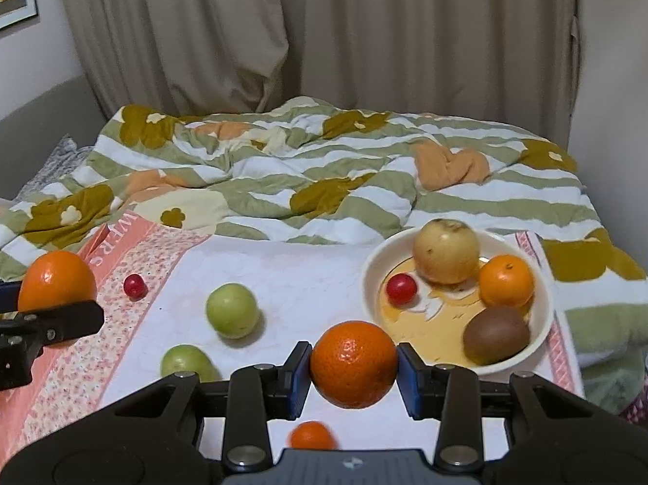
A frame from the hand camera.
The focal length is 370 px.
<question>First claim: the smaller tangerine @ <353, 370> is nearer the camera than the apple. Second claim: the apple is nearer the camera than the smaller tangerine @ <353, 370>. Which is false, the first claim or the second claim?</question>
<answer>The second claim.</answer>
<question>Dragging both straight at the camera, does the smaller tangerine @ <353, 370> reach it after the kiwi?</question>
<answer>No.</answer>
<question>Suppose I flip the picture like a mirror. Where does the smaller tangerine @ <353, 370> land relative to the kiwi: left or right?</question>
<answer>Right.</answer>
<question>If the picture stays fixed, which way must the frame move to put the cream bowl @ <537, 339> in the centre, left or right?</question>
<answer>Right.</answer>
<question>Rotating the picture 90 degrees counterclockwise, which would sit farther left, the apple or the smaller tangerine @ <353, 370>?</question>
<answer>The apple.</answer>
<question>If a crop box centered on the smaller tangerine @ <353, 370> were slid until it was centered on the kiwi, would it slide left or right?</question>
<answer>Right.</answer>
